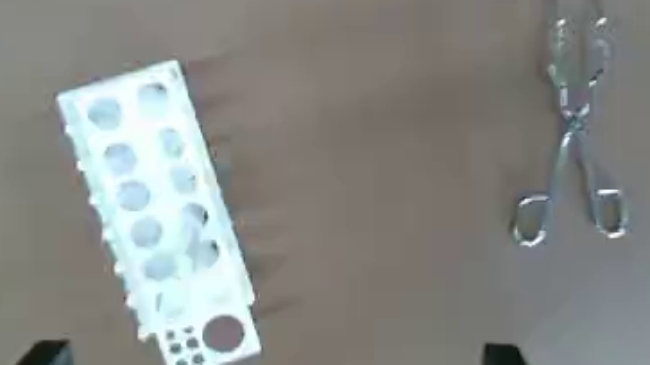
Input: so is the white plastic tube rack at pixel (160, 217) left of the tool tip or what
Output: yes
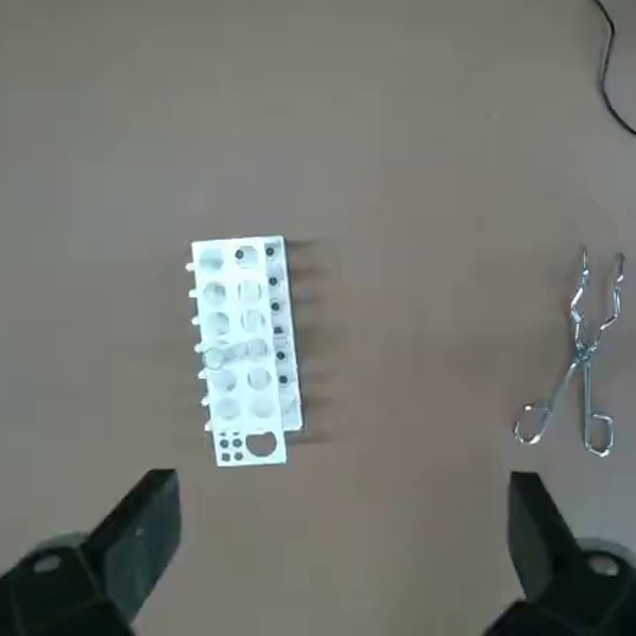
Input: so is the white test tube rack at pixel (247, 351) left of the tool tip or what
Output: yes
